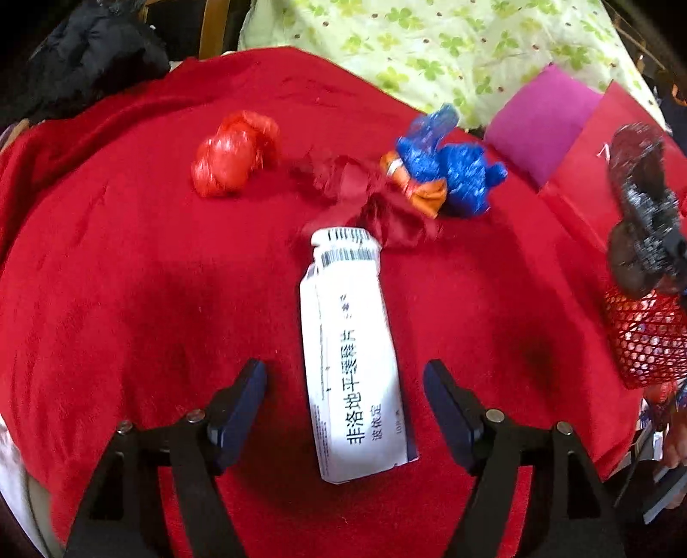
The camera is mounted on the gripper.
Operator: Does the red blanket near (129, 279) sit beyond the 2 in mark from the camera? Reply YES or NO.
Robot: YES
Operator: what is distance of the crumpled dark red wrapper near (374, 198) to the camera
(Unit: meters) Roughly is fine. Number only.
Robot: 0.17
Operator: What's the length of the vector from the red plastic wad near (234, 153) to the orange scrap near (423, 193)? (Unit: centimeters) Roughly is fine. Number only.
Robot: 15
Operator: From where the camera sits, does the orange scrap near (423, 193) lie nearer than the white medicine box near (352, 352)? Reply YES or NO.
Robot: NO
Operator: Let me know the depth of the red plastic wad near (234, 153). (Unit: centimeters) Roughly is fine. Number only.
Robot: 16
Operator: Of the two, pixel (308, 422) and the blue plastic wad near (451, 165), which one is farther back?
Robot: blue plastic wad near (451, 165)
